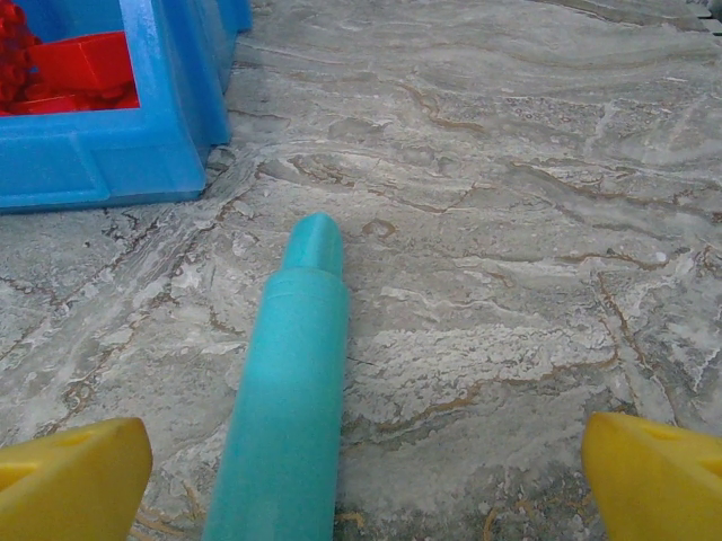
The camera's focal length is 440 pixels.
**Question:** From the camera, how far is the surface at (561, 497)?
A. 135mm B. 26mm C. 45mm D. 78mm
**Answer:** A

**Question:** From the camera, how far is the surface at (520, 318)?
A. 296mm B. 503mm C. 174mm D. 102mm
**Answer:** C

**Question:** From the camera, how far is the surface at (23, 70)?
A. 108mm B. 497mm C. 50mm D. 232mm
**Answer:** D

**Question:** From the camera, how far is the teal stick located at (288, 383)?
A. 127mm B. 67mm
**Answer:** A

**Question:** From the camera, how far is the surface at (156, 452)?
A. 82mm B. 467mm C. 146mm D. 261mm
**Answer:** C

**Question:** From the camera, how far is the surface at (169, 184)?
A. 186mm B. 596mm C. 333mm D. 104mm
**Answer:** A

**Question:** How far do you reckon the teal stick located at (288, 383) is from the surface at (561, 497)?
A. 92mm B. 57mm C. 36mm
**Answer:** A

**Question:** Measure the surface at (236, 250) to the surface at (156, 452), straight line.
A. 48mm B. 88mm
**Answer:** B

